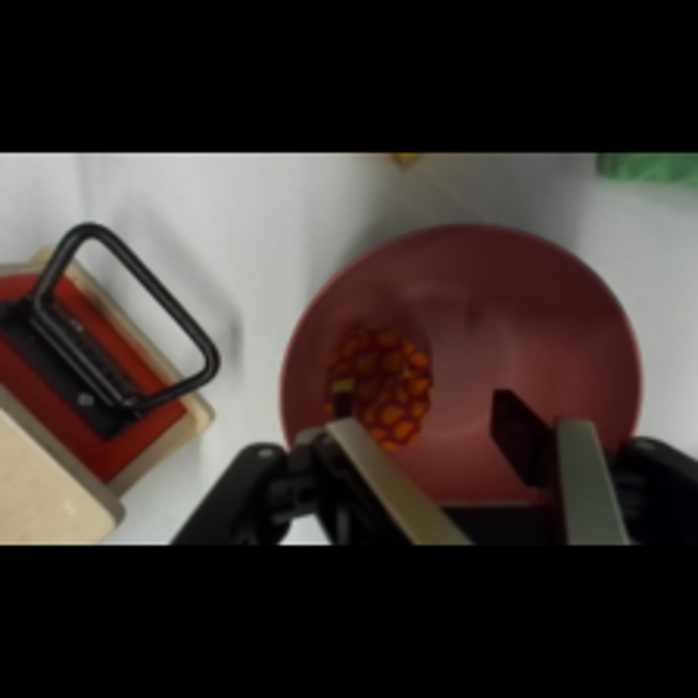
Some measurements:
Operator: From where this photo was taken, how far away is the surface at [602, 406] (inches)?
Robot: 7.6 in, roughly.
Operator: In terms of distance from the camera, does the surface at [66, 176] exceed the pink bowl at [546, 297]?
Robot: yes
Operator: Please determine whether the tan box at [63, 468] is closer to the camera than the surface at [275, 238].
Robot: yes
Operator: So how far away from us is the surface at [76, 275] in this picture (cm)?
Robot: I'd estimate 23.9 cm.
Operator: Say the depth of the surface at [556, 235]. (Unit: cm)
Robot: The surface at [556, 235] sits about 21.7 cm away.
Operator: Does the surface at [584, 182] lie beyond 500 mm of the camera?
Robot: no
